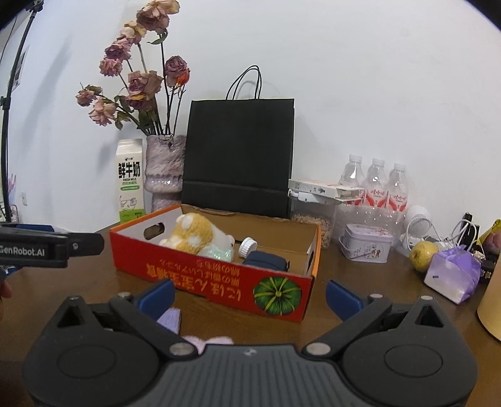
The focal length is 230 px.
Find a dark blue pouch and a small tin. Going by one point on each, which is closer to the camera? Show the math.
Dark blue pouch: pixel (266, 261), depth ≈ 35.7 cm
Small tin: pixel (367, 246), depth ≈ 44.8 cm
Compare the depths: 35.7 < 44.8
Answer: dark blue pouch
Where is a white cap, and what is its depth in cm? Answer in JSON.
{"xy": [247, 246], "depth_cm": 43.7}
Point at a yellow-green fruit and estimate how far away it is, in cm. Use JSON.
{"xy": [424, 255], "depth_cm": 38.2}
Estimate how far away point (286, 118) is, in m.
0.437
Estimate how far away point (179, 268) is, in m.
0.303
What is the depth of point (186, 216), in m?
0.345
